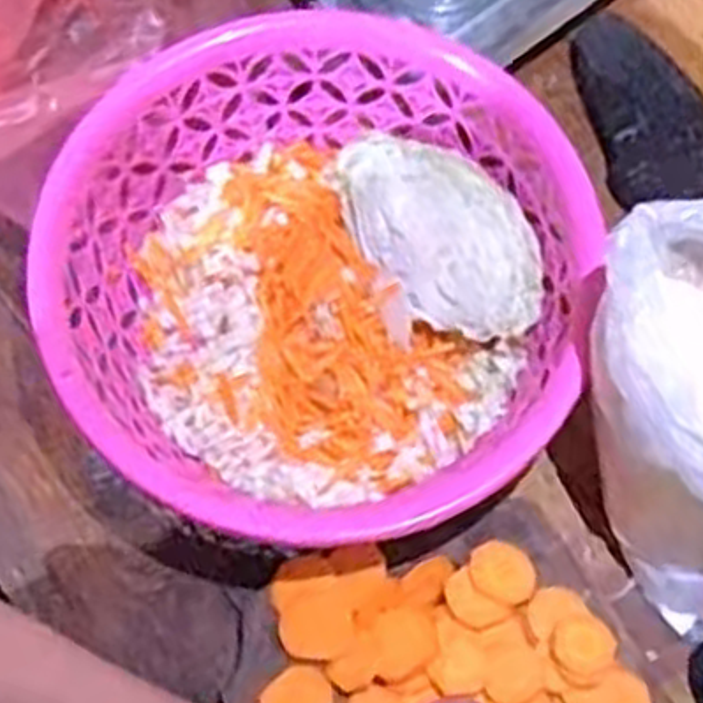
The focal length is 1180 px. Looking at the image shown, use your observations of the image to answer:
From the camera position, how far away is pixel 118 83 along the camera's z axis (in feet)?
1.899

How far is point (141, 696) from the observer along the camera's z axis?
0.472m

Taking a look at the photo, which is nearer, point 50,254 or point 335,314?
point 50,254

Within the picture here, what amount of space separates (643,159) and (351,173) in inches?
6.26

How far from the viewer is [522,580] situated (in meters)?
0.561

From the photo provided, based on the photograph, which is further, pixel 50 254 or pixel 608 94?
pixel 608 94

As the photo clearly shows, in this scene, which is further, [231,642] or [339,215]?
[339,215]

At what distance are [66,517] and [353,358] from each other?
0.167 meters

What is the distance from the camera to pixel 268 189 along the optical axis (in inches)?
25.10

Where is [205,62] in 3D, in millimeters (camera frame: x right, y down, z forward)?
(-73, -145, 600)

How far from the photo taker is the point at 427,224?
23.29 inches

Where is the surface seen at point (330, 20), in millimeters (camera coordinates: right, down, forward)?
(-10, -166, 600)

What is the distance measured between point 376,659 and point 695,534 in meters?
0.158

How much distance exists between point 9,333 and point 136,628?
171 mm

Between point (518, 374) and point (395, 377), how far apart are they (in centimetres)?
6.5

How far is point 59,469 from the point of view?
0.607 metres

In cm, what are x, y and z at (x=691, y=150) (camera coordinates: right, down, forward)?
(18.1, -10.7, 62.6)

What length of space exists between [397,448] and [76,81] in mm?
240

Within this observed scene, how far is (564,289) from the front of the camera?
567mm

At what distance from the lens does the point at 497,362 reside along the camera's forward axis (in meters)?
0.585

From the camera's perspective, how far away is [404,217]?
1.965 feet
